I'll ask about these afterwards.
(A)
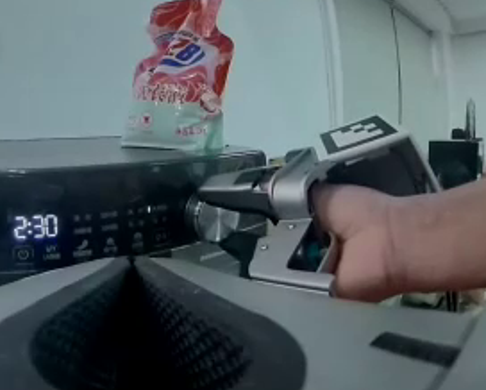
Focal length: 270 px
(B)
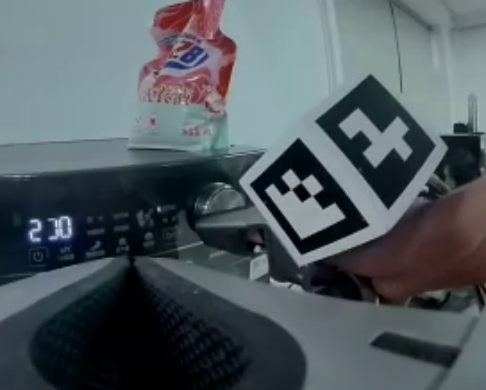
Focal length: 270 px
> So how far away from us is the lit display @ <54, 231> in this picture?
20.7 cm
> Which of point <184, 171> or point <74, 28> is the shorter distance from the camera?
point <184, 171>
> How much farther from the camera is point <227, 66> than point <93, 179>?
17.1 cm
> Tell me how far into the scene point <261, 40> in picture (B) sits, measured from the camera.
139.5 cm
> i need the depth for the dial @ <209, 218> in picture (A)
29.2 cm
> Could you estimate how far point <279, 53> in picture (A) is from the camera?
150.0 cm
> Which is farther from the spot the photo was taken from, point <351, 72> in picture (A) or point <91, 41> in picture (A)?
point <351, 72> in picture (A)
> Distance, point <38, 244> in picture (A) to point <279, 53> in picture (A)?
161.5 cm
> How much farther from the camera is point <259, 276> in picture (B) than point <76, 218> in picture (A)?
18.7 cm
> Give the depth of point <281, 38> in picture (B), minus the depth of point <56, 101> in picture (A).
73.4 cm
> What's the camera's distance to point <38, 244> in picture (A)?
19.6 cm
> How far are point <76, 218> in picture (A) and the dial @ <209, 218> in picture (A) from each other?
13.6 cm
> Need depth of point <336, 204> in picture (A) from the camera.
18.8 cm
